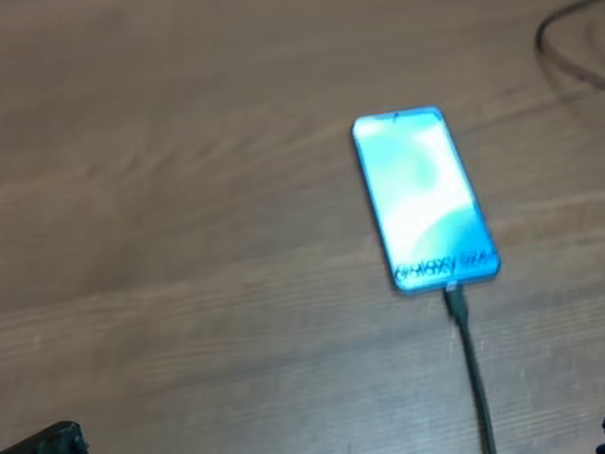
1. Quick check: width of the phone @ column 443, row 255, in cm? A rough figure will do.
roughly 7 cm
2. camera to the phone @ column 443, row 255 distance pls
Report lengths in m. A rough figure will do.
roughly 0.35 m
